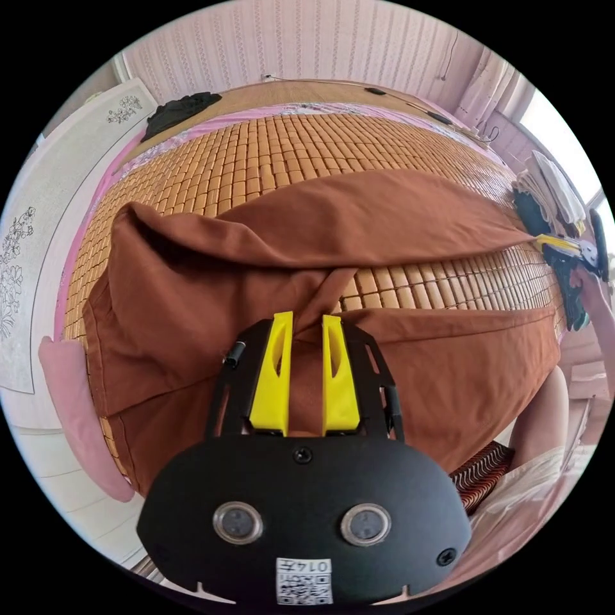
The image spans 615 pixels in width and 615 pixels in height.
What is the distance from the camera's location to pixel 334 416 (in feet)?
0.209

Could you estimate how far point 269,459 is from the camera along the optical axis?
1.73 inches

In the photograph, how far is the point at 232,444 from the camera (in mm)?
46

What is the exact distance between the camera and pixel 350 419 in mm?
62

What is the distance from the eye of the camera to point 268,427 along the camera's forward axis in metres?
0.060

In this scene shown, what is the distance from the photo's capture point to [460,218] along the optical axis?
215mm

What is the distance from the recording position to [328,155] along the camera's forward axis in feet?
0.809

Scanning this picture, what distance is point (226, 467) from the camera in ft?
0.130
